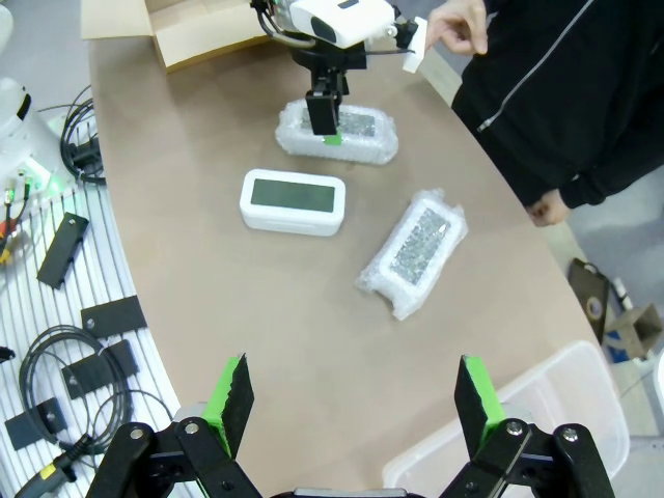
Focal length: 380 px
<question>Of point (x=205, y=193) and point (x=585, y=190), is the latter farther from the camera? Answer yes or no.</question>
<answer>Yes.</answer>
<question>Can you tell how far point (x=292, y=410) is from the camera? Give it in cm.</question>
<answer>43.5</answer>
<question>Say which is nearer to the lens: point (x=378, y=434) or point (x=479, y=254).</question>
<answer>point (x=378, y=434)</answer>
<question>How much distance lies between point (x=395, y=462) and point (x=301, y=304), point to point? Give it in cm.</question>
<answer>23.7</answer>
